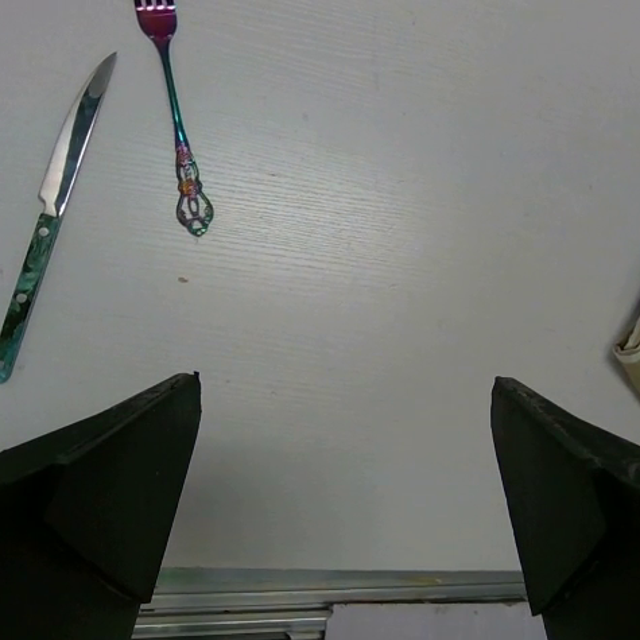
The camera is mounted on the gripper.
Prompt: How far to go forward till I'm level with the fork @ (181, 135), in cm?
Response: 26.1 centimeters.

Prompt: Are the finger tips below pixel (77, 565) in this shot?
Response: No.

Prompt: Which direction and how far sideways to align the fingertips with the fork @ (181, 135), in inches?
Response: Left by 4.9 inches.

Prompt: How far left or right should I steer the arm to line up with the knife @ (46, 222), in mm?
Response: Left by 208 millimeters.

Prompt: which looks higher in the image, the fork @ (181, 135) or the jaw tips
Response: The fork @ (181, 135).

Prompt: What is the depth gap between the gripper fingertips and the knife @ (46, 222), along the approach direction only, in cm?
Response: 19.5 centimeters.

